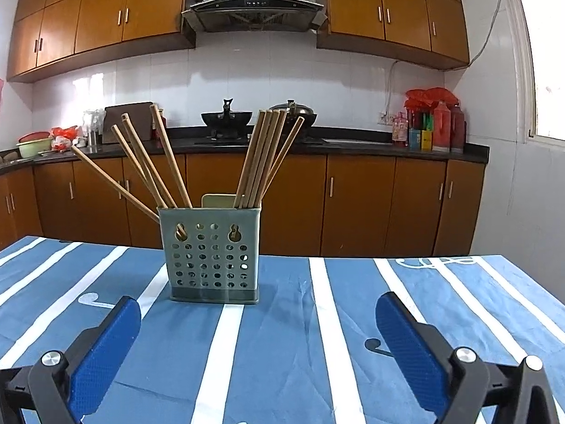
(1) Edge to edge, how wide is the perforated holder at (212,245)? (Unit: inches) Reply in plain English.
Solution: 5.0 in wide.
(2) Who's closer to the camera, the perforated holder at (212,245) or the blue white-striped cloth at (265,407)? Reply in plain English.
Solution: The blue white-striped cloth, by the look of it.
